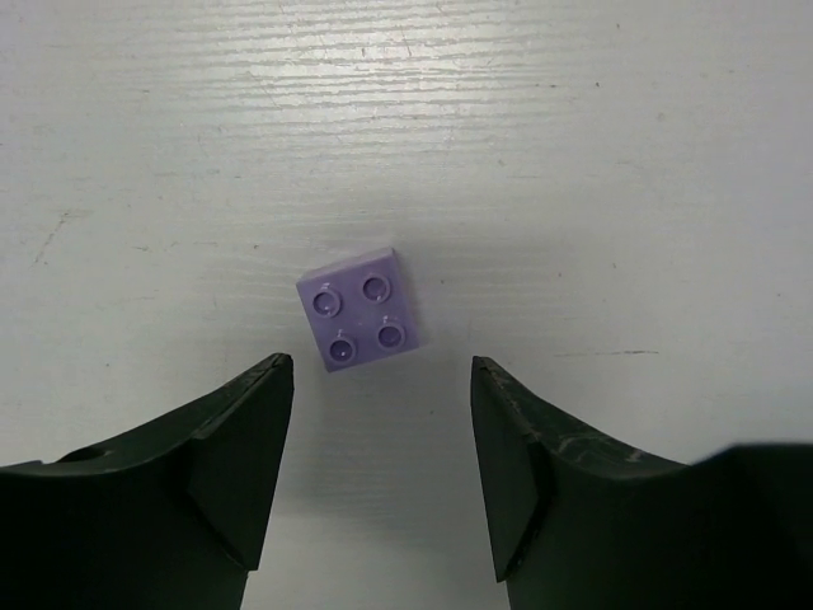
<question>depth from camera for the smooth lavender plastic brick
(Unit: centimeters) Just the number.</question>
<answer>15.6</answer>
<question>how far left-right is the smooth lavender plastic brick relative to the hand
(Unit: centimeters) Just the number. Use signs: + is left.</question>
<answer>0.8</answer>
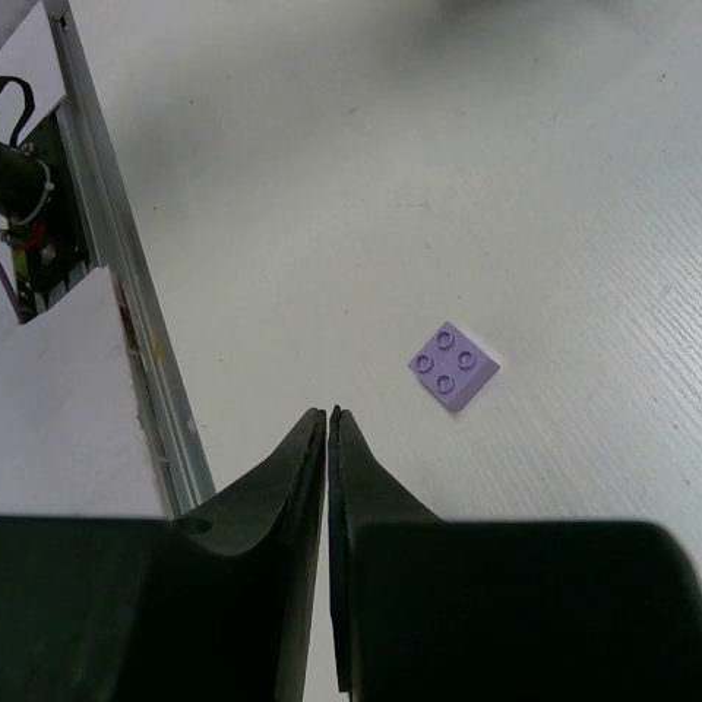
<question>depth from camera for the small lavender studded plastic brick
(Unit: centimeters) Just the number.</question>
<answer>28.6</answer>
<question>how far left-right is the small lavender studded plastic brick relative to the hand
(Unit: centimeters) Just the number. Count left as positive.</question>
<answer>-5.5</answer>
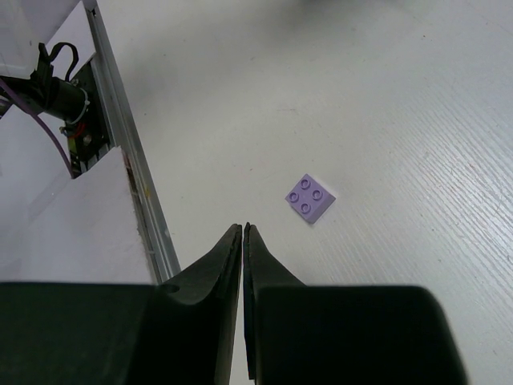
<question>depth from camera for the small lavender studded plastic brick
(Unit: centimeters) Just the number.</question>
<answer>28.5</answer>
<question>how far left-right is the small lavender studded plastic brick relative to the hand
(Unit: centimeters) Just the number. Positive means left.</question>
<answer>-5.3</answer>
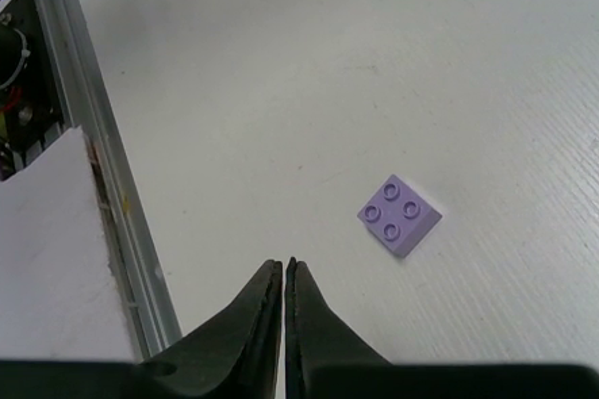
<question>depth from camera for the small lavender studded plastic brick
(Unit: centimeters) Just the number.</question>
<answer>28.7</answer>
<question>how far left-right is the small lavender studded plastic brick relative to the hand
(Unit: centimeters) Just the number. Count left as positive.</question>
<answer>-5.5</answer>
